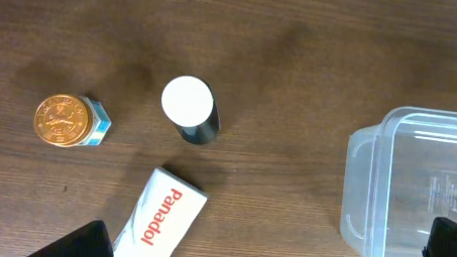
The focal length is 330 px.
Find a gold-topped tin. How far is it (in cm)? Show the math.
Location: (68, 121)
Endpoints: (72, 95), (72, 146)
Span in pixels = 146 - 95 = 51 px
Actual span ≈ 3.9 cm
Distance = focal length × actual span / span in pixels = 330 × 3.9 / 51 = 25.2 cm
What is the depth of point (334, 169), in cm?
31.9
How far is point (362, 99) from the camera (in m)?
0.329
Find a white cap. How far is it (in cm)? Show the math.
Location: (191, 108)
Endpoints: (161, 101), (213, 101)
Span in pixels = 213 - 161 = 52 px
Actual span ≈ 3.0 cm
Distance = focal length × actual span / span in pixels = 330 × 3.0 / 52 = 19.0 cm
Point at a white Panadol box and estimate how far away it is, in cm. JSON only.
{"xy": [155, 232], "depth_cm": 26.3}
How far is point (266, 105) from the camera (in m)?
0.316
